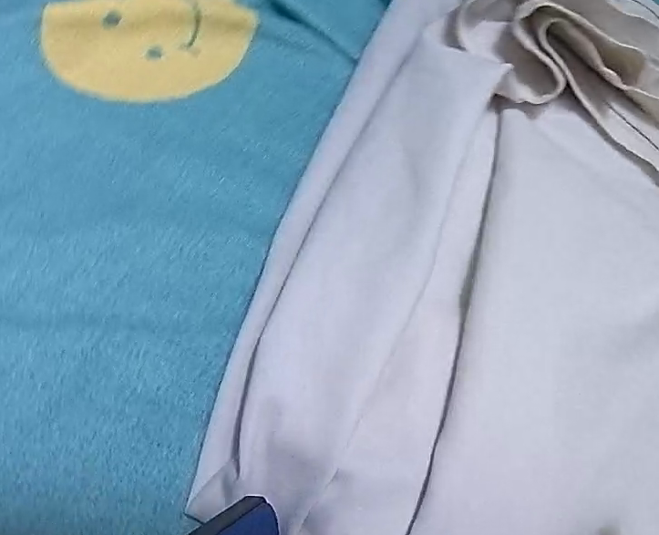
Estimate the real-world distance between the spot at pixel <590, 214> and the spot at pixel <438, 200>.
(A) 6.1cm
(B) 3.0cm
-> (A)
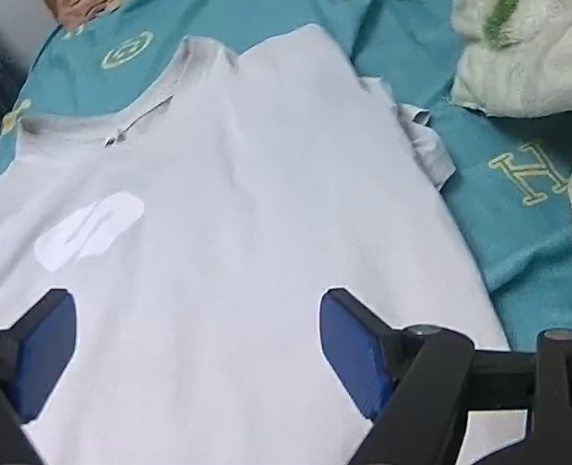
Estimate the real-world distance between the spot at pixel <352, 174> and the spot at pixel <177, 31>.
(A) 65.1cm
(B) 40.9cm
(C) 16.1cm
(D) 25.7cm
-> (B)
